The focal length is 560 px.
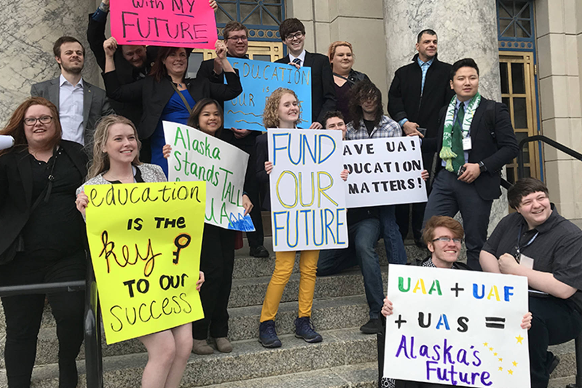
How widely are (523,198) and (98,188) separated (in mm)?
2722

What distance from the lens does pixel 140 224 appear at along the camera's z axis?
3054 millimetres

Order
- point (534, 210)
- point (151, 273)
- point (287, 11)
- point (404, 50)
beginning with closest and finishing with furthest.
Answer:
point (151, 273) → point (534, 210) → point (404, 50) → point (287, 11)

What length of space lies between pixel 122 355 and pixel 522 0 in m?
8.78

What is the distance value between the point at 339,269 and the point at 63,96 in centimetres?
277

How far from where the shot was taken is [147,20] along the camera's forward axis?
14.8ft

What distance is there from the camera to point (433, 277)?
337cm

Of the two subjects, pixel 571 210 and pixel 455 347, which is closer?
pixel 455 347

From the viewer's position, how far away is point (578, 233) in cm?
367

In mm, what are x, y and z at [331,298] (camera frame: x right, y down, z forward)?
(355, 924, 4952)

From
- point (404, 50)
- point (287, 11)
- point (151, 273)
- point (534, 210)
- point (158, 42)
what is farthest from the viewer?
point (287, 11)

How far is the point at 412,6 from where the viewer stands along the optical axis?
20.6 feet

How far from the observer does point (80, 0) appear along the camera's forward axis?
5502 mm

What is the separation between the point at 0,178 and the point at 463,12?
196 inches

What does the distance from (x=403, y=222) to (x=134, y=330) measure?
3392 mm

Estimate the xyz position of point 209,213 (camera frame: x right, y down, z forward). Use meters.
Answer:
(-0.57, 0.14, 3.89)

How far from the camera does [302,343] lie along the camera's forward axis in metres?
4.13

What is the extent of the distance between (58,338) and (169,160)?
1.31 m

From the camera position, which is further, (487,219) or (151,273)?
(487,219)

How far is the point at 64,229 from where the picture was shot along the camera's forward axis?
133 inches

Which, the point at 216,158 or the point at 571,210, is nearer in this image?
the point at 216,158

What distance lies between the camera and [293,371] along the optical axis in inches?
158

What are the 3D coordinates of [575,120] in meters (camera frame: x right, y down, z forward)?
(4.79, -1.23, 9.38)
